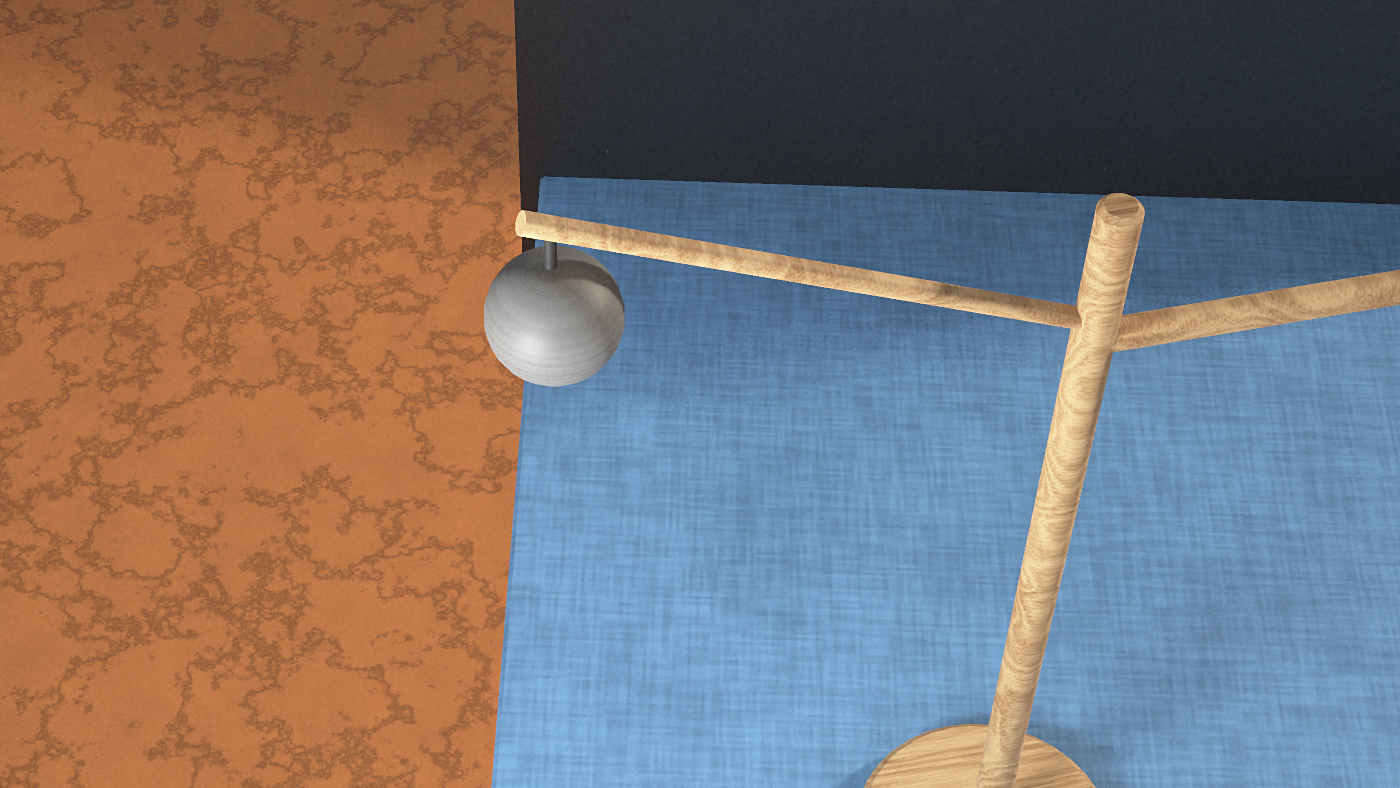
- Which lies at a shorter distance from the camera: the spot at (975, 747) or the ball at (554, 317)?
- the ball at (554, 317)
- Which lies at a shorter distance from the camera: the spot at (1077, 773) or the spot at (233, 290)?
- the spot at (1077, 773)
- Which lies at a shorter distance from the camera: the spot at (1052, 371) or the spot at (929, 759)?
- the spot at (929, 759)
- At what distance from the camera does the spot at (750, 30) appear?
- 118.1 centimeters
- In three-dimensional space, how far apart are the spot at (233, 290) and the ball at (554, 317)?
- 170.6 centimeters
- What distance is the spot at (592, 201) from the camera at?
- 124.4 centimeters
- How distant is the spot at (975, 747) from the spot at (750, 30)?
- 35.5 centimeters
